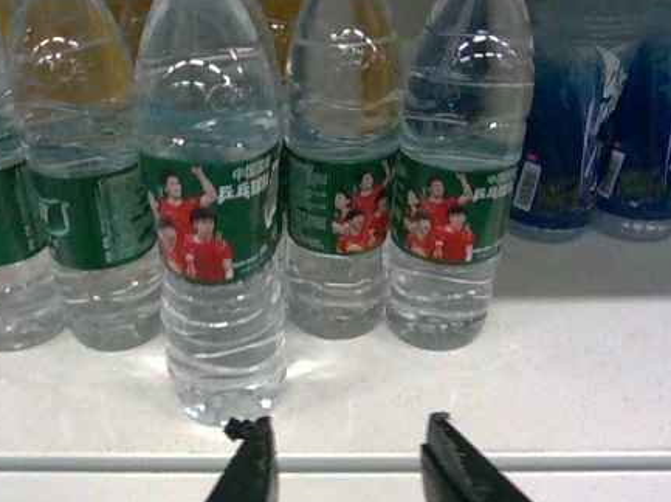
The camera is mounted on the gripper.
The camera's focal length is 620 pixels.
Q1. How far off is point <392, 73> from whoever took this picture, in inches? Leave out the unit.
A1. 12.4

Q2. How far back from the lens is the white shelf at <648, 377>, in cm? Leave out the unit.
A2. 36.2

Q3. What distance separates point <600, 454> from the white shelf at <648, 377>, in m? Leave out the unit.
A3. 0.075

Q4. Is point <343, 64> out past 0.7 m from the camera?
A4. no

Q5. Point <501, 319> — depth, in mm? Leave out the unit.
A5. 406

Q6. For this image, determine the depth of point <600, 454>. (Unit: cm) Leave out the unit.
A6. 31.1

